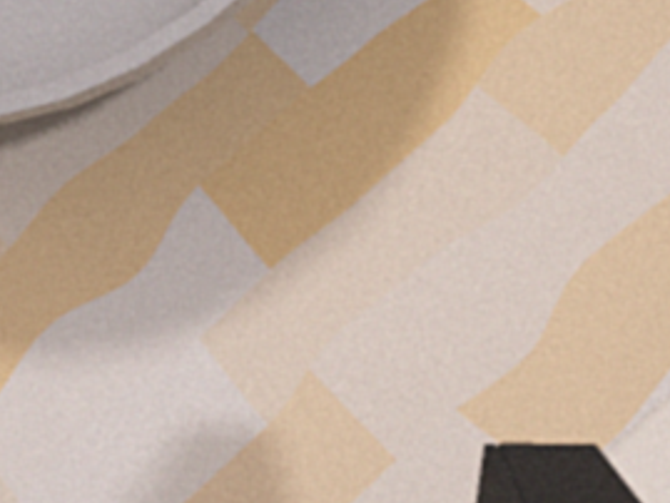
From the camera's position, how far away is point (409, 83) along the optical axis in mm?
203

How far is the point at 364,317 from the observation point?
0.193 metres

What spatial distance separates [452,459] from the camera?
18.5cm

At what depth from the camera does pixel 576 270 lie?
19.0 cm

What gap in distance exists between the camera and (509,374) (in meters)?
0.187

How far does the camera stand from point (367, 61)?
0.672 ft
